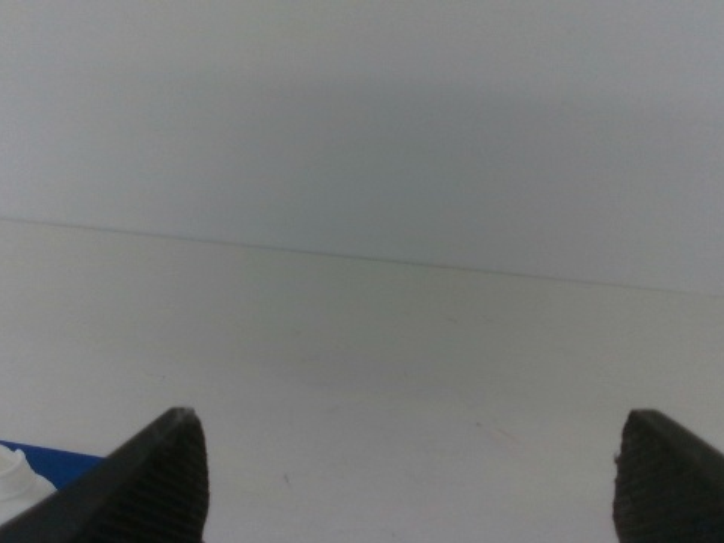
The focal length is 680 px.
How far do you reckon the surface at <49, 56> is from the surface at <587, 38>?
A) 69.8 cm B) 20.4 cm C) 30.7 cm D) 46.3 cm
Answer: D
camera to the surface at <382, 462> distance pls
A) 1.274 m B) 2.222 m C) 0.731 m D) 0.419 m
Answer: D
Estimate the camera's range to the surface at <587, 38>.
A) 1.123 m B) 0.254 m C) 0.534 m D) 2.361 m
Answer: C
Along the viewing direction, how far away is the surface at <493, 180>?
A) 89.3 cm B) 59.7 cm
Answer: B
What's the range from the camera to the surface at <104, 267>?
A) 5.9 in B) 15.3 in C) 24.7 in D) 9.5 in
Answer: C
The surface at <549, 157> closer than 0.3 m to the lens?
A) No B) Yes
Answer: A
